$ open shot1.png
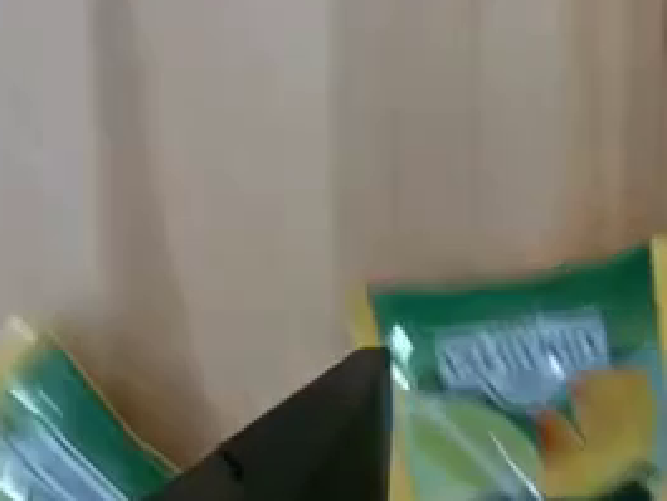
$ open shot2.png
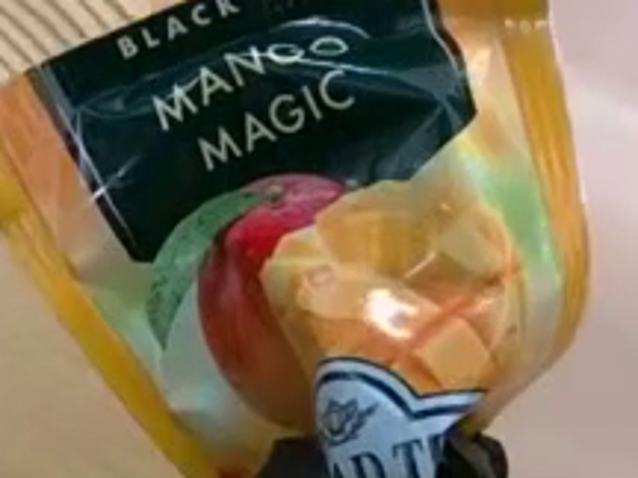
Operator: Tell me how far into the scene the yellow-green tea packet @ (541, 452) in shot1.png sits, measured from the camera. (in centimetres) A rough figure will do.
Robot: I'd say 17 cm.
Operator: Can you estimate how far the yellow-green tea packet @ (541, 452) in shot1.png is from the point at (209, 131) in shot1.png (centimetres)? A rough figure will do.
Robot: Roughly 10 cm in a straight line.
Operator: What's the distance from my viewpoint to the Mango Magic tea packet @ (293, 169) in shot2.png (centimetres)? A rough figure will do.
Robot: Maybe 12 cm.
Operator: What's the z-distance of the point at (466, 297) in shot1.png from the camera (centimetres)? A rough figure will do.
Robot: Estimated at 17 cm.
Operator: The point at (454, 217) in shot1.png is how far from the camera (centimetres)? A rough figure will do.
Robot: It's roughly 17 cm from the lens.
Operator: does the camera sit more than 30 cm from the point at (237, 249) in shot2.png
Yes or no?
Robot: No
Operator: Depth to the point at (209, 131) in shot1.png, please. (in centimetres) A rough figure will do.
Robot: I'd say 17 cm.
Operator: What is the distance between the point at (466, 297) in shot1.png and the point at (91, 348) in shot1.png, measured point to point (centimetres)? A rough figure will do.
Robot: Approximately 8 cm.
